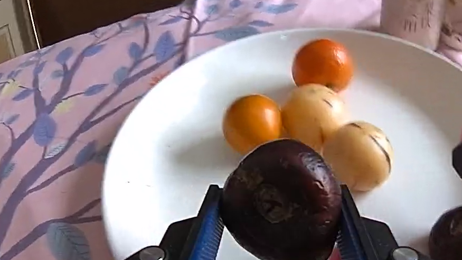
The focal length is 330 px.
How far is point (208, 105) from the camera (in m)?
0.24
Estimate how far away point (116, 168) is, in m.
0.17
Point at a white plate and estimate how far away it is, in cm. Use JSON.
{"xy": [430, 105], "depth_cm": 22.5}
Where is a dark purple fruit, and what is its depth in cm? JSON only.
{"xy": [282, 211], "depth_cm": 10.1}
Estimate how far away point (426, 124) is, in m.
0.22
